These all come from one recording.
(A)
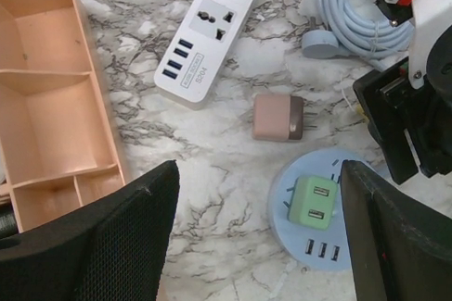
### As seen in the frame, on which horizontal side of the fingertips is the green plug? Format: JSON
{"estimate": "right"}

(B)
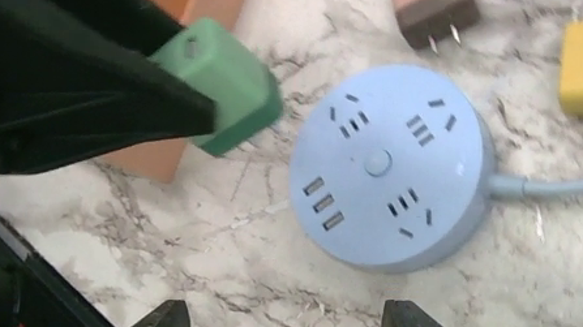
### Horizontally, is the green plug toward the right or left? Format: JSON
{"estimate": "left"}

